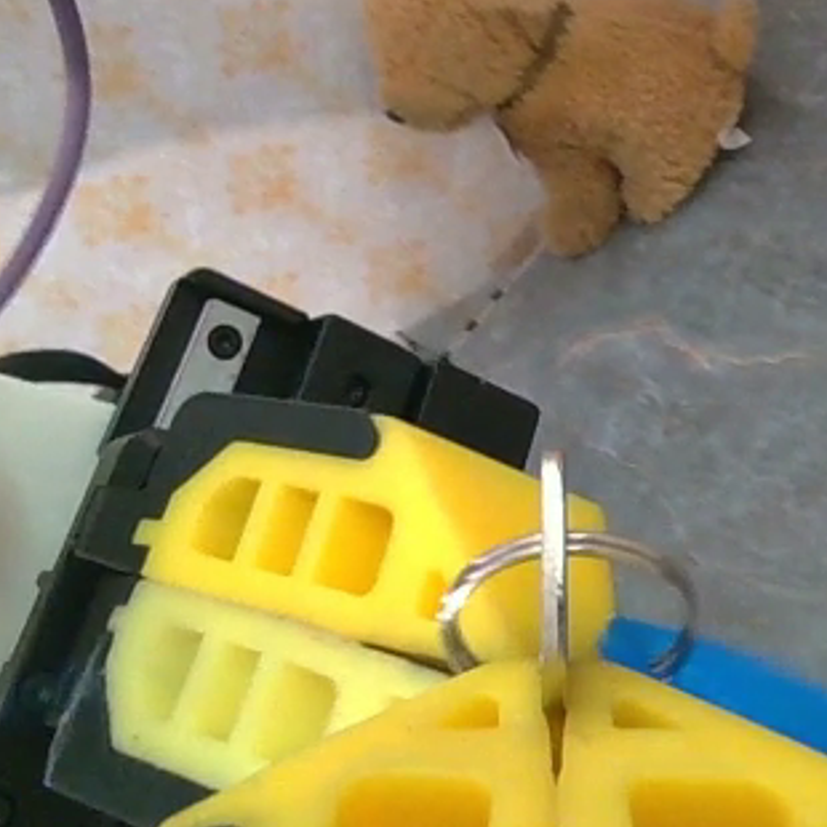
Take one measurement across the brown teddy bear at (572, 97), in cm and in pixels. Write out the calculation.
Actual size ≈ 21.8 cm
Edge pixels: (368, 28), (719, 148)
Size in the image = √((719 - 368)² + (148 - 28)²) = 371 px
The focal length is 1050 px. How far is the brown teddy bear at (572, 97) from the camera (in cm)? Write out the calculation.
Distance = focal length × actual size / size in the image = 1050 × 21.8 / 371 = 61.7 cm
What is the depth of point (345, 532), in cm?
12.1
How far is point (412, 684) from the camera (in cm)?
10.4
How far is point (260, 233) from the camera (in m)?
0.713
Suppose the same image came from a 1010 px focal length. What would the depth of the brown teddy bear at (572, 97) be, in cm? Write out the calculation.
Distance = focal length × actual size / size in the image = 1010 × 21.8 / 371 = 59.3 cm
